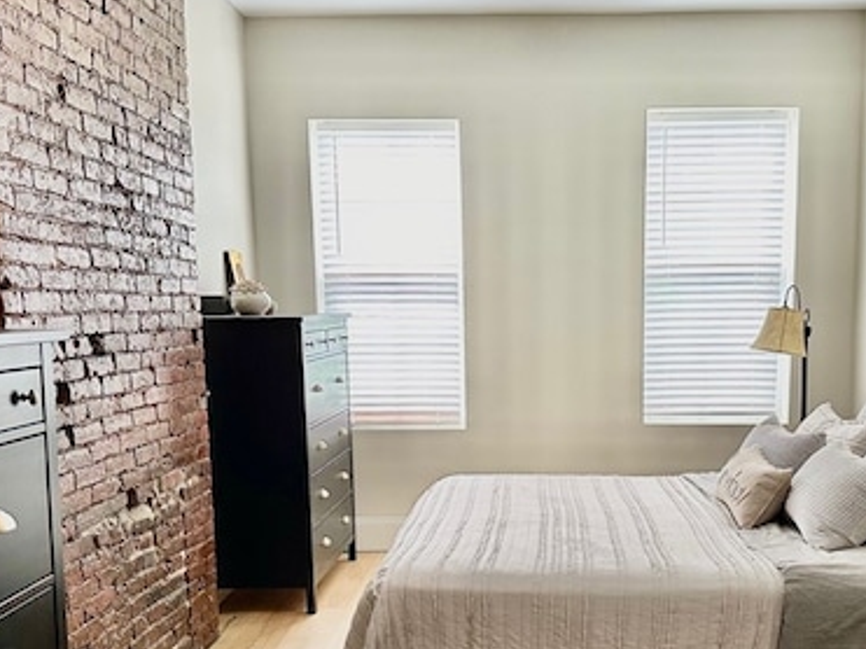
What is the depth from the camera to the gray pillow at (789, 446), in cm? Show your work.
Opposite edges: (747, 434), (819, 450)
Real size across the view ≈ 27.6 cm
Apparent size = √((819 − 747)² + (450 − 434)²) = 74 px
Focal length ≈ 970 px
Depth = focal length × real size ÷ apparent size = 970 × 27.6 ÷ 74 = 361.8 cm
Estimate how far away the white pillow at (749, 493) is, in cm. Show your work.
Opposite edges: (770, 462), (734, 524)
Real size across the view ≈ 23.8 cm
Apparent size = √((770 − 734)² + (524 − 462)²) = 72 px
Depth = focal length × real size ÷ apparent size = 970 × 23.8 ÷ 72 = 320.6 cm
